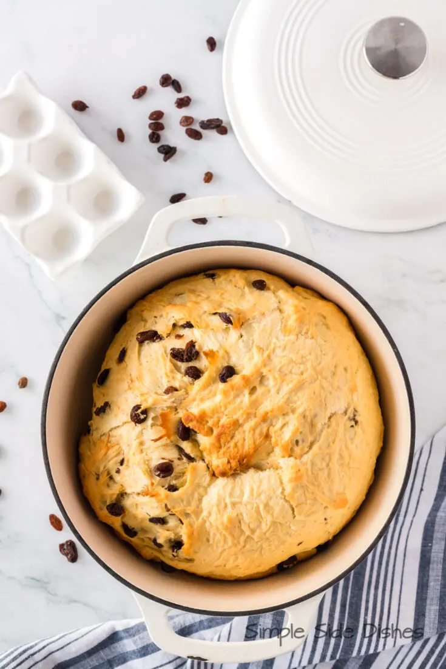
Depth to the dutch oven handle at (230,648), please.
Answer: Roughly 27.7 inches from the viewpoint.
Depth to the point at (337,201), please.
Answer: Roughly 32.9 inches from the viewpoint.
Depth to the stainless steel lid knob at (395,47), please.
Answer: Roughly 31.7 inches from the viewpoint.
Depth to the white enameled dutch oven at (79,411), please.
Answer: Roughly 30.2 inches from the viewpoint.
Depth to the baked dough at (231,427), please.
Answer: Roughly 27.1 inches from the viewpoint.
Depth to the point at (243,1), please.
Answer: Roughly 33.6 inches from the viewpoint.
